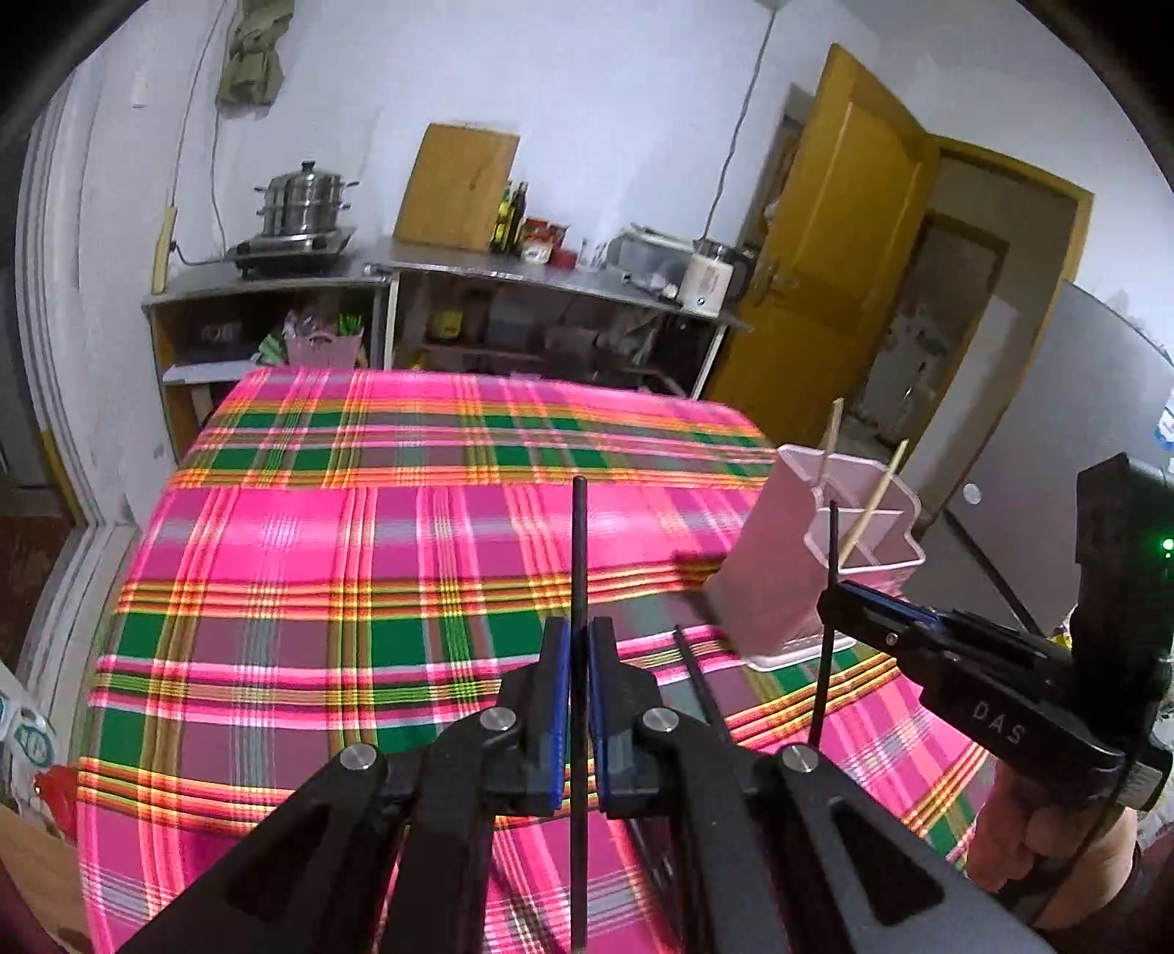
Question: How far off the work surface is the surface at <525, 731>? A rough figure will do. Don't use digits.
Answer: seventeen centimetres

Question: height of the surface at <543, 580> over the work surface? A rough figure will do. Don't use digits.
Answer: zero centimetres

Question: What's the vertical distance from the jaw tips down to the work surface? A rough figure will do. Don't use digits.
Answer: fourteen centimetres

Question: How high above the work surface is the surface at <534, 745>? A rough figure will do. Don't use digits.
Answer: seventeen centimetres

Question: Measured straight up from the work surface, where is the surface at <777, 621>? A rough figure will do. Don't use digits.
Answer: five centimetres

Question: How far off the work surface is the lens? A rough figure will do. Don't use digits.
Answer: twenty-five centimetres

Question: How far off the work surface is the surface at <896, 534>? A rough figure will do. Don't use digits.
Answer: ten centimetres

